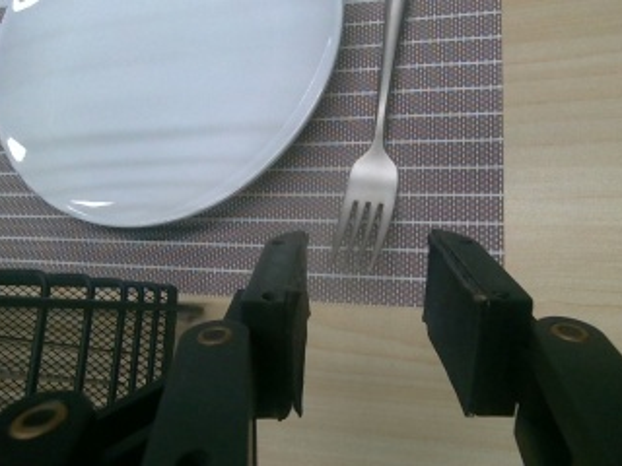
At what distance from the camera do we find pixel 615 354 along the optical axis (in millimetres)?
62

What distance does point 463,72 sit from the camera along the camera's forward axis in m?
0.19

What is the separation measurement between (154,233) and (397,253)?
0.12 metres

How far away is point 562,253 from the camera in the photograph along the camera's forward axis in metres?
0.17

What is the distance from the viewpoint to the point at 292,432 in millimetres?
188

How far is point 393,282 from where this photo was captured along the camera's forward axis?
0.19m

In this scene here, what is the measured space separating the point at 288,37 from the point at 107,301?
0.498ft

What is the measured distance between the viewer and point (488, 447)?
16.7 centimetres

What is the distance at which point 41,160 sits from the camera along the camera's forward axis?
0.767ft

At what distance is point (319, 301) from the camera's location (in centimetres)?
19.4

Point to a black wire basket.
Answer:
[26,329]

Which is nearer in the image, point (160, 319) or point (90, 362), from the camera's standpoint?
point (160, 319)

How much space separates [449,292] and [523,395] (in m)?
0.02

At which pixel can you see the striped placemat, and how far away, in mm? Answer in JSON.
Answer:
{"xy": [444, 146], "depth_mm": 191}

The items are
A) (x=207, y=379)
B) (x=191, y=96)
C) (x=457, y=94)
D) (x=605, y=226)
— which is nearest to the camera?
(x=207, y=379)

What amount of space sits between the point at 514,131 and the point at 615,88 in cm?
4.5

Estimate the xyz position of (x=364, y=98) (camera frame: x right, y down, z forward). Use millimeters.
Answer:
(26, -66, 204)

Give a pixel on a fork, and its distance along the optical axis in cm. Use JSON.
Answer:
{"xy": [370, 183], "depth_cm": 19.3}

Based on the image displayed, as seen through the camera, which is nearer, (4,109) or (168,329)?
(168,329)

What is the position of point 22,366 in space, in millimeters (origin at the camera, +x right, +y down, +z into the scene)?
(-152, 70, 228)
